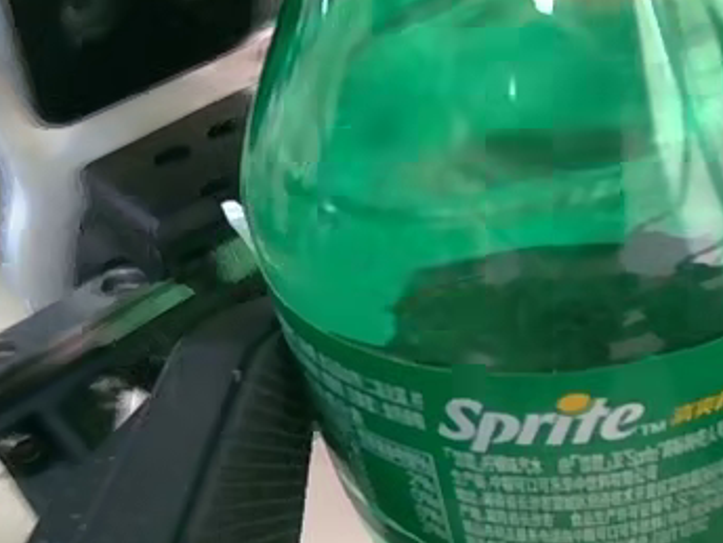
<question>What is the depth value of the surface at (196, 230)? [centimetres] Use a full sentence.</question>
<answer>The distance from the camera to the surface at (196, 230) is 12.7 cm.</answer>
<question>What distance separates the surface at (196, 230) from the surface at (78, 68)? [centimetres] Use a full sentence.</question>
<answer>The distance separating the surface at (196, 230) and the surface at (78, 68) is roughly 2.7 cm.</answer>
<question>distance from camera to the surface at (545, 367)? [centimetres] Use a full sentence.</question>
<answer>The distance from the camera to the surface at (545, 367) is 5.9 cm.</answer>
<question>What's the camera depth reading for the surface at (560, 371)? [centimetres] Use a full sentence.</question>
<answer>The estimated depth of the surface at (560, 371) from the camera is 5.9 cm.</answer>
